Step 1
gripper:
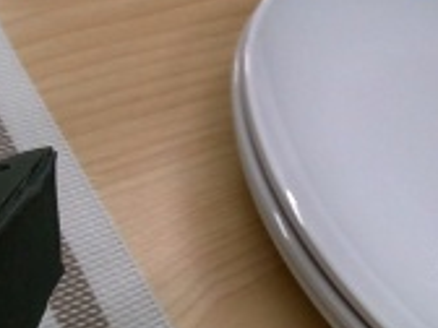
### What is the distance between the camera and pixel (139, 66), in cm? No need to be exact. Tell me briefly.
20 centimetres, roughly.

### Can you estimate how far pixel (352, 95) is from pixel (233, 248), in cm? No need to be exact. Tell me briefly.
Best guess: 9 centimetres.

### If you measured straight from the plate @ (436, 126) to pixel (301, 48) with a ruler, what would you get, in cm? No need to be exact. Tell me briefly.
My estimate is 7 centimetres.

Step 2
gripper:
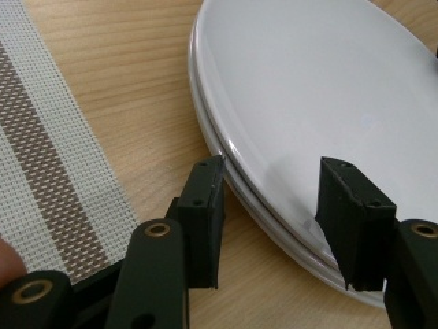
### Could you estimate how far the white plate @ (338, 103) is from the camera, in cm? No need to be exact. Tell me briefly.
Its depth is about 17 centimetres.

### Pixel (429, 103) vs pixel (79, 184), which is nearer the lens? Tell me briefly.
Pixel (79, 184) is the nearer one.

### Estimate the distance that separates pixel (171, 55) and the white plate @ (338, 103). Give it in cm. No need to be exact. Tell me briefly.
Around 10 centimetres.

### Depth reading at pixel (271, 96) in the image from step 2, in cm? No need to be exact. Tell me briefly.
14 centimetres or so.

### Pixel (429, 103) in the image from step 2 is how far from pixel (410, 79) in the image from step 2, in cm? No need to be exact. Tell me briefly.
Somewhere around 2 centimetres.

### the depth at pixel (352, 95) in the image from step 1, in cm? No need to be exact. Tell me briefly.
I'd say 22 centimetres.

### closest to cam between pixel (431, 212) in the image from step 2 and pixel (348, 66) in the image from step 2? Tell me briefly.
Pixel (431, 212) in the image from step 2 sits closer.

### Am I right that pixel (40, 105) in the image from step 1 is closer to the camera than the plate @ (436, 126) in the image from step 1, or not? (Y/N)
Y

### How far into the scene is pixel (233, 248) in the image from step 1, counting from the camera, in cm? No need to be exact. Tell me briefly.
Maybe 17 centimetres.

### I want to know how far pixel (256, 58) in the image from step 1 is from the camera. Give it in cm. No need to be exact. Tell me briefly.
Estimated at 18 centimetres.

